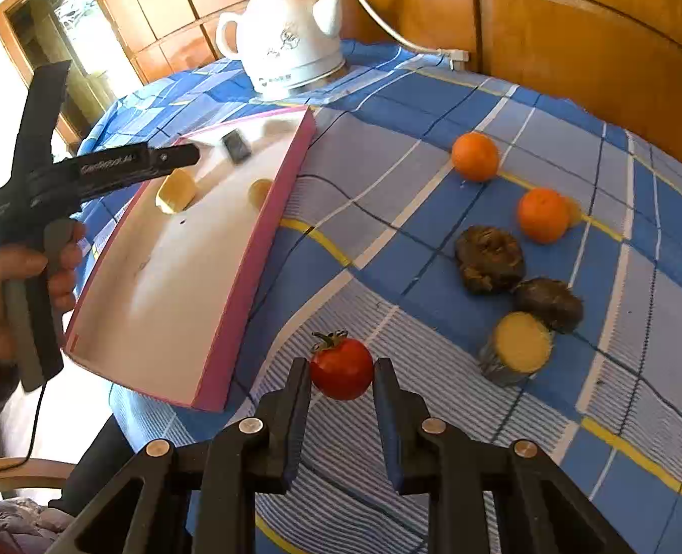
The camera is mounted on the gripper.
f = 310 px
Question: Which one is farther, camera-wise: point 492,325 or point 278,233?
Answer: Point 278,233.

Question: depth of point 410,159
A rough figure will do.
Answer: 0.26 metres.

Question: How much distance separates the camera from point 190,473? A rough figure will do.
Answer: 0.06 metres.

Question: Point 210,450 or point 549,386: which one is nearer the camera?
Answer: Point 210,450.

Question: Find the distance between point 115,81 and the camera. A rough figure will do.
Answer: 2.61 metres.

